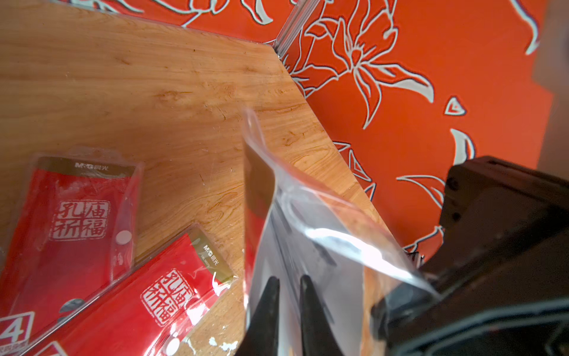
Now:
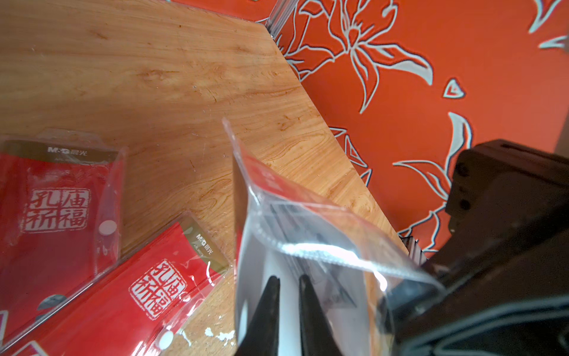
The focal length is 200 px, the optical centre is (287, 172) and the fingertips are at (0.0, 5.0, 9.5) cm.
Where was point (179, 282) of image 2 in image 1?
[186, 291]
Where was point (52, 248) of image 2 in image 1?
[75, 255]
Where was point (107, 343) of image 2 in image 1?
[118, 347]
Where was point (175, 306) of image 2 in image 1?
[182, 314]
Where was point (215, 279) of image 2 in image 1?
[219, 290]
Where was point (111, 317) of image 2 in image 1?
[123, 323]
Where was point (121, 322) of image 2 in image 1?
[132, 327]
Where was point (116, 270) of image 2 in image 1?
[129, 277]
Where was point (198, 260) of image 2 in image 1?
[204, 271]
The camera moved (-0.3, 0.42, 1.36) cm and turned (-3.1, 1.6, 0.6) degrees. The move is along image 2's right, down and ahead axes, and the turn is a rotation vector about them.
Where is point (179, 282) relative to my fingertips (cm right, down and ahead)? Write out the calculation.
Same point in image 1: (186, 291)
Lens distortion: small
With the camera's turn undone = (186, 291) rotated by (3.1, -1.6, -0.6) degrees = (183, 279)
Parallax in x = 183 - 179 = 4 px, too small to triangulate
Depth by eye: about 19.7 cm
Right of the camera: about -10.7 cm
Down from the camera: about 10.2 cm
From the fingertips = (right, down, depth) - fingertips = (-10.7, 10.2, 19.7) - (0.0, 5.0, 9.5) = (-10.7, 5.2, 10.2) cm
If I closed now, would that point be between the fingertips? no
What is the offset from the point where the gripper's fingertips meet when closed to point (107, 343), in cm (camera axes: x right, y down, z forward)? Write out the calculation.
Same point in image 1: (118, 347)
Lens distortion: small, but non-square pixels can throw off triangulation
Depth by eye: about 15.4 cm
Right of the camera: about -14.0 cm
Down from the camera: about 12.3 cm
From the fingertips = (right, down, depth) - fingertips = (-14.0, 12.3, 15.4) - (0.0, 5.0, 9.5) = (-14.0, 7.3, 5.9) cm
If I closed now, would that point be between the fingertips? no
